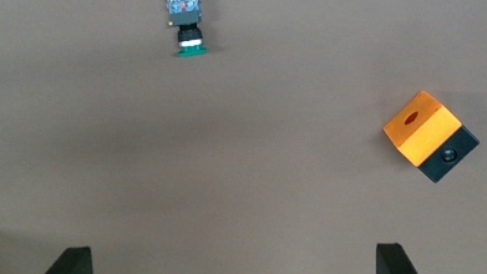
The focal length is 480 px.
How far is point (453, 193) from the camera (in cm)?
64.4
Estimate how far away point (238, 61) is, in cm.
60.4
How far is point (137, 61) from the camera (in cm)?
60.4
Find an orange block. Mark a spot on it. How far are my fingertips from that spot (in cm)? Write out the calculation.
Where the fingertips would meet: pixel (235, 253), depth: about 16.4 cm
Orange block: pixel (422, 125), depth: about 54.8 cm
Forward = object depth - fingertip depth = 54.8 - 16.4 = 38.4 cm
Right of the fingertips: about 18.8 cm
Down from the fingertips: about -0.6 cm
Distance = sqrt(forward^2 + right^2 + down^2) = sqrt(38.4^2 + 18.8^2 + (-0.6)^2) = 42.8 cm
